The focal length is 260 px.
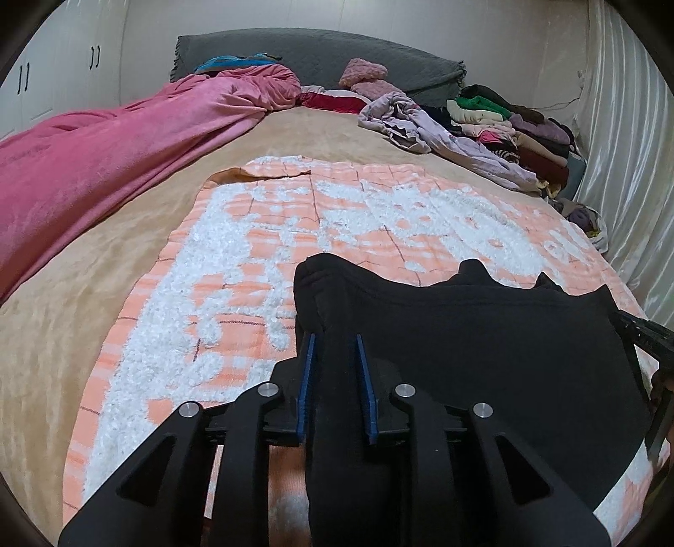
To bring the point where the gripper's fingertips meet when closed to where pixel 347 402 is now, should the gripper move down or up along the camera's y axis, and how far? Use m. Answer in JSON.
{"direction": "down", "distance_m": 0.023}

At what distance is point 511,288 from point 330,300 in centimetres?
17.4

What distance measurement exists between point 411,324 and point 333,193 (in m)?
0.242

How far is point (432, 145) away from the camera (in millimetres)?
698

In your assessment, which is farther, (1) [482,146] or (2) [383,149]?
(1) [482,146]

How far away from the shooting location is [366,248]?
9.93 inches

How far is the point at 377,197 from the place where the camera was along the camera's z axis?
0.352m

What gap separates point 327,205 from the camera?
1.011 feet

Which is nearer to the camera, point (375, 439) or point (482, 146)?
point (375, 439)

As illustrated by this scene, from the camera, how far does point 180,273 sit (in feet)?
0.619

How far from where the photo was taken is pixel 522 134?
116.5cm

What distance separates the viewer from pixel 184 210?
272mm

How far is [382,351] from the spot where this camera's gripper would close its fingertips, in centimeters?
2.7

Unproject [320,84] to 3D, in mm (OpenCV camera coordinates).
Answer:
(-98, -1297, 1388)

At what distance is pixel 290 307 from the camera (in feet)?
0.587

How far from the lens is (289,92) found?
3.585 feet

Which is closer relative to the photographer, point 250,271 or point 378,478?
point 378,478

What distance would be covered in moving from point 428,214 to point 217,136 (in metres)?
0.494

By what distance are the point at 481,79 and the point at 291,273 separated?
7.781 ft

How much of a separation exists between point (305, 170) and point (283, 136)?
317mm

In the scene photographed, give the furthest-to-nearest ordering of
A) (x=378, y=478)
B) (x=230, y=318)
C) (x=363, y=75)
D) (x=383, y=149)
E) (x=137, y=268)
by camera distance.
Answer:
1. (x=363, y=75)
2. (x=383, y=149)
3. (x=137, y=268)
4. (x=230, y=318)
5. (x=378, y=478)

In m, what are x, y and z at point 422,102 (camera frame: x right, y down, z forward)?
(0.634, -1.260, 1.474)

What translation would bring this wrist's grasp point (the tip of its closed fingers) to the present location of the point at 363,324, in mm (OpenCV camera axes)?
(16, -8, 12)

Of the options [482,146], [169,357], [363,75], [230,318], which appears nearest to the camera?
[169,357]

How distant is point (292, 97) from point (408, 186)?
1137mm

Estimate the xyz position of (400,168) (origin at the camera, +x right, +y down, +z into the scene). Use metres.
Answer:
(0.128, -0.211, 0.465)

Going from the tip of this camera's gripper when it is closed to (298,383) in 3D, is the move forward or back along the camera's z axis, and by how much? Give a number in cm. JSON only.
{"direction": "back", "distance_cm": 4.9}
